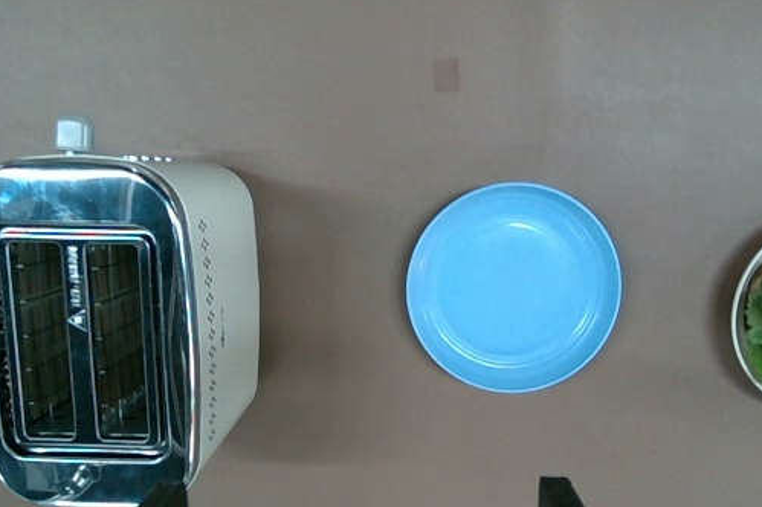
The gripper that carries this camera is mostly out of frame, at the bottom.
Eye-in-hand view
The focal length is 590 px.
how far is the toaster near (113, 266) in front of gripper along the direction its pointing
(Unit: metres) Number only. 0.251
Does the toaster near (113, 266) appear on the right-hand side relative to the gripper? No.
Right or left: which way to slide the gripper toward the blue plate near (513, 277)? right
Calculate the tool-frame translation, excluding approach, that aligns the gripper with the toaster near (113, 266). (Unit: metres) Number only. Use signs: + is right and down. [-0.194, -0.042]
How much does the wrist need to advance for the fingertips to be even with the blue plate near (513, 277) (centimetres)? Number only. 40.1
